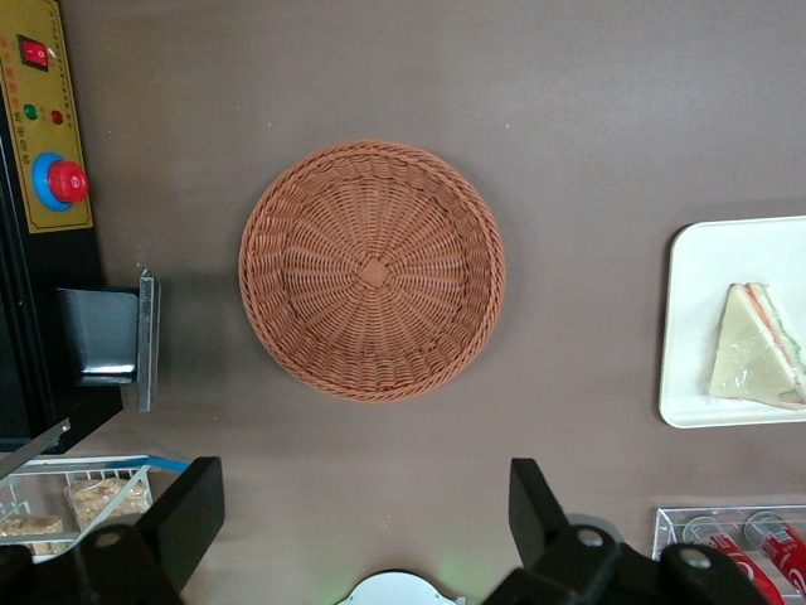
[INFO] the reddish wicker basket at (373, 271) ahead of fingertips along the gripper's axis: 42.3 centimeters.
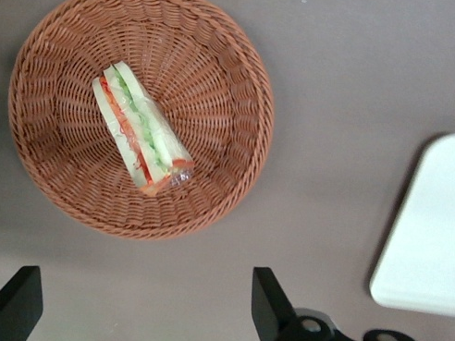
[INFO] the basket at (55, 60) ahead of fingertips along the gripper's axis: 26.5 centimeters.
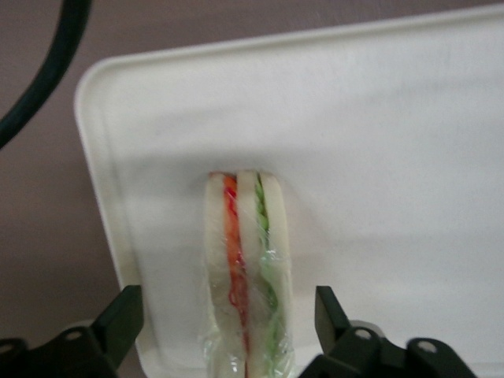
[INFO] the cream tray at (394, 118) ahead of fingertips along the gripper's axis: 4.3 centimeters.
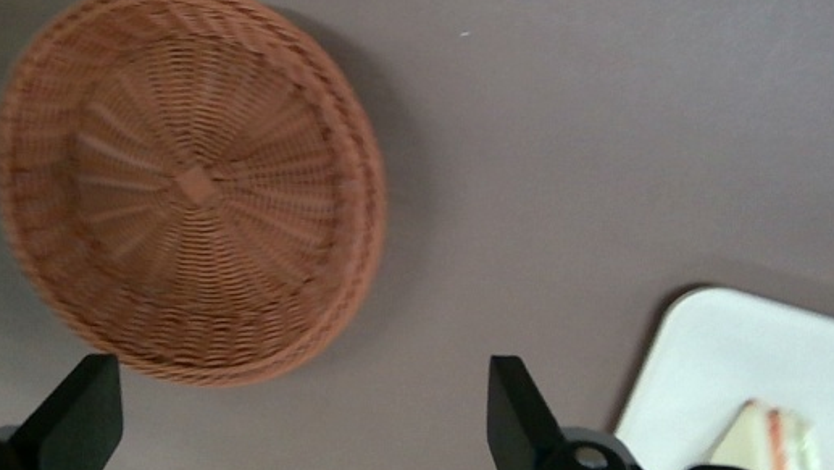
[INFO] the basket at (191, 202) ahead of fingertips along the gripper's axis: 31.3 centimeters.
